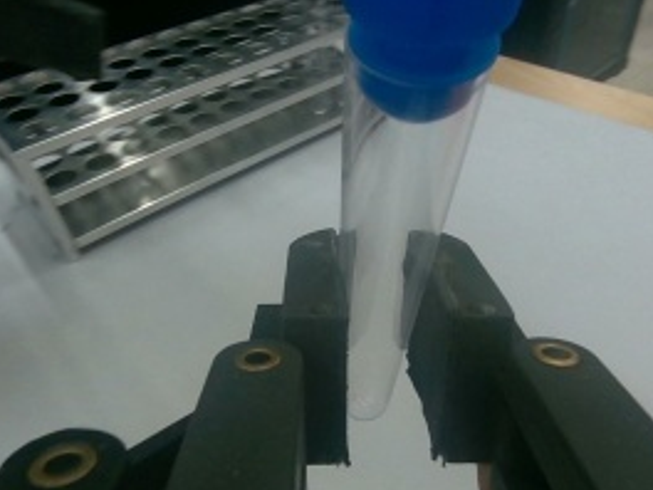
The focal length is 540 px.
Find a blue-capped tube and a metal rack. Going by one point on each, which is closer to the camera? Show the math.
Blue-capped tube: pixel (426, 28), depth ≈ 4.1 cm
Metal rack: pixel (213, 92), depth ≈ 34.3 cm
Compare the depths: 4.1 < 34.3
Closer: blue-capped tube
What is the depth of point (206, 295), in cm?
28.4
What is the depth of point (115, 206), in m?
0.318
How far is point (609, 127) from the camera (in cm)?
38.1
